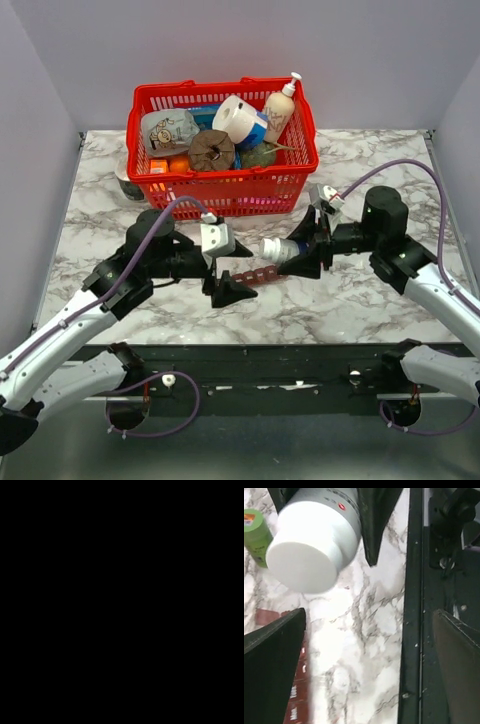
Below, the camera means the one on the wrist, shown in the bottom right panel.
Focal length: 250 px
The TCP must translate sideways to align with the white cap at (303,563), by 3.3 centimeters left.
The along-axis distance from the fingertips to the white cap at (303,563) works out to 0.9 centimeters.
